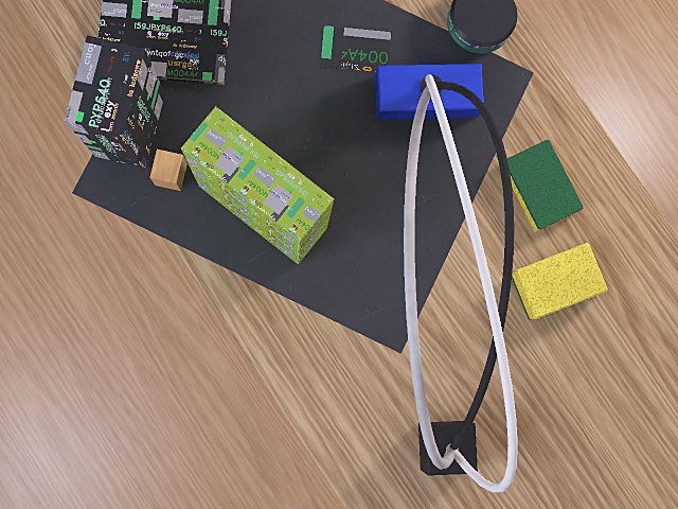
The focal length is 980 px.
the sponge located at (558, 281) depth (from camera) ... 46.9 inches
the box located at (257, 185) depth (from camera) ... 39.7 inches
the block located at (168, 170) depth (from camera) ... 46.0 inches
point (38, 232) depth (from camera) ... 78.2 inches
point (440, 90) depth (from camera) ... 47.2 inches
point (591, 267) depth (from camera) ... 47.1 inches
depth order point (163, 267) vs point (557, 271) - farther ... point (163, 267)
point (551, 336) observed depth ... 47.9 inches
